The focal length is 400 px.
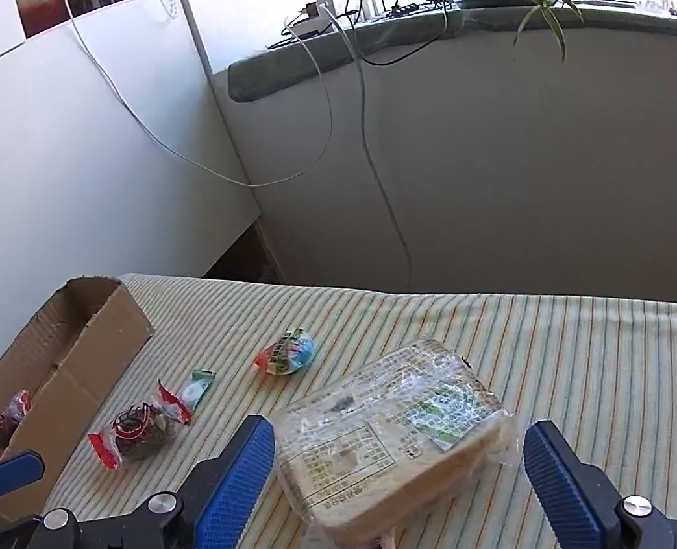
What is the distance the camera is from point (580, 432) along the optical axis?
0.561ft

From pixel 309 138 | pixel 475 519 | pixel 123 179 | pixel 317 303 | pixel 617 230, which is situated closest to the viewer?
pixel 475 519

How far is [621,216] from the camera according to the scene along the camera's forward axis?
1.560 ft

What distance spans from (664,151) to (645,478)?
18.58 inches

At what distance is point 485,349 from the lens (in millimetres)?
238

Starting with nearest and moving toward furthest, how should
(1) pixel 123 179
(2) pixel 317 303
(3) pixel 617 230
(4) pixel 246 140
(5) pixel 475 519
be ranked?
1. (5) pixel 475 519
2. (2) pixel 317 303
3. (3) pixel 617 230
4. (1) pixel 123 179
5. (4) pixel 246 140

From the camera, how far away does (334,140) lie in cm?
63.8

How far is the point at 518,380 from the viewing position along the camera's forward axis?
0.212 metres

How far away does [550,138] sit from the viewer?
469 mm

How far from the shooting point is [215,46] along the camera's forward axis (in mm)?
658

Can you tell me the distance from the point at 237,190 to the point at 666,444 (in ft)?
2.567

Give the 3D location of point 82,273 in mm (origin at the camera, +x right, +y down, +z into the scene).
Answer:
(-381, -13, 504)

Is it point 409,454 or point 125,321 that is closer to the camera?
point 409,454

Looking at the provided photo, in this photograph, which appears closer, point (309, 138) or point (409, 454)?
point (409, 454)

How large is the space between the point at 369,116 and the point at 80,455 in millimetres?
570

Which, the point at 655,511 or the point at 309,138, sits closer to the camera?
the point at 655,511

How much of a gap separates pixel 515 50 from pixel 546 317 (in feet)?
1.249

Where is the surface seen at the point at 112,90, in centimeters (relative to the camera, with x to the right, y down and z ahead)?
(-36.1, -29.4, 50.7)

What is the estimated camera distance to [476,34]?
0.434m

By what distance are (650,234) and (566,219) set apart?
0.457 ft

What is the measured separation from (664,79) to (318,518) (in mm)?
587

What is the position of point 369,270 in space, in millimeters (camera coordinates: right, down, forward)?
(59, -8, 783)

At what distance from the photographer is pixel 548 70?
1.369ft
